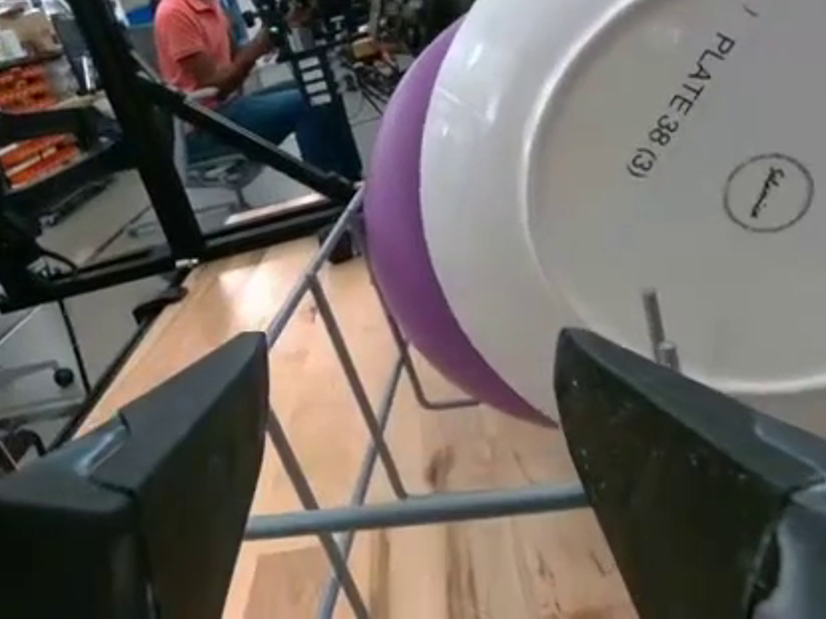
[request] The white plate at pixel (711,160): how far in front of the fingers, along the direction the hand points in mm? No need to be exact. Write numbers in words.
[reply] Eighty-two millimetres
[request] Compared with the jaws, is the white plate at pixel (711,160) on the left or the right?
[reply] Right
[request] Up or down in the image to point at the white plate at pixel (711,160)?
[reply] Up
